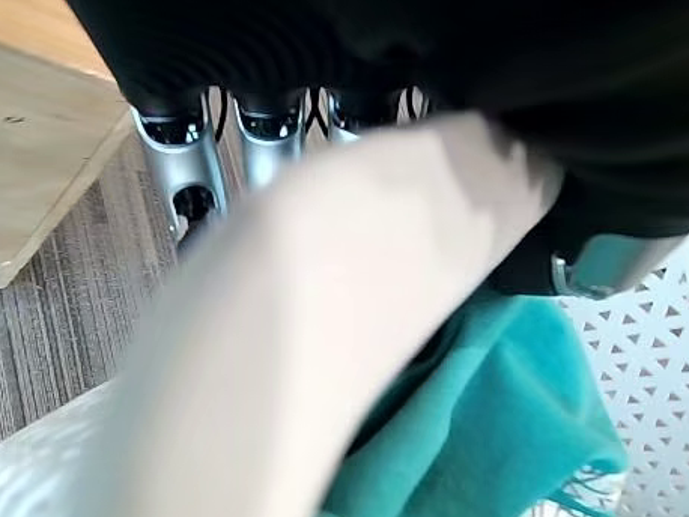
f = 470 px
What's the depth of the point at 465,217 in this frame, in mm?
Maybe 69mm.
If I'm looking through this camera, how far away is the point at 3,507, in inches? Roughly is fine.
Looks like 4in.
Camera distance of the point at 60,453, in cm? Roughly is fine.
The depth is 11cm.
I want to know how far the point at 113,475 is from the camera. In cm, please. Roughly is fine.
Roughly 5cm from the viewpoint.
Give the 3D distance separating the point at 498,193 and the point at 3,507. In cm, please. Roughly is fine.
12cm
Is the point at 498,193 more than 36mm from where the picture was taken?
Yes.
